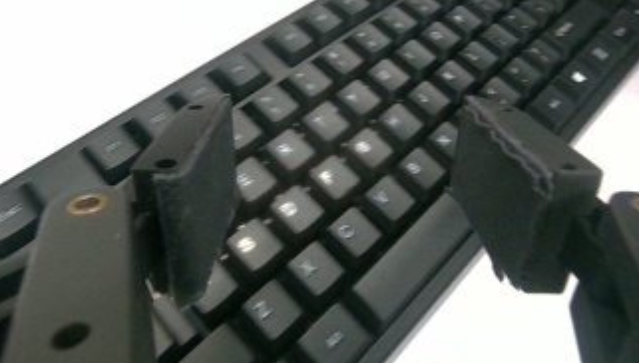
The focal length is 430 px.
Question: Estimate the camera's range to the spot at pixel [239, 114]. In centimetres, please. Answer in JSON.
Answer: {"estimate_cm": 16}

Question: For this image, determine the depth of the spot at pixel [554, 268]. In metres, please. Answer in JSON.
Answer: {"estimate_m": 0.08}

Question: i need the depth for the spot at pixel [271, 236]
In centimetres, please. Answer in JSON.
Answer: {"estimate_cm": 14}

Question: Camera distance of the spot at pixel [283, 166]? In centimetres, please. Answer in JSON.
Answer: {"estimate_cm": 16}

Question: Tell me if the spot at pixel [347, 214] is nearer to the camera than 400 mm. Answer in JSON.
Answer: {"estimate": true}

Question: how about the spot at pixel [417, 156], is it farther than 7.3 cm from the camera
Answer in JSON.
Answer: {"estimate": true}

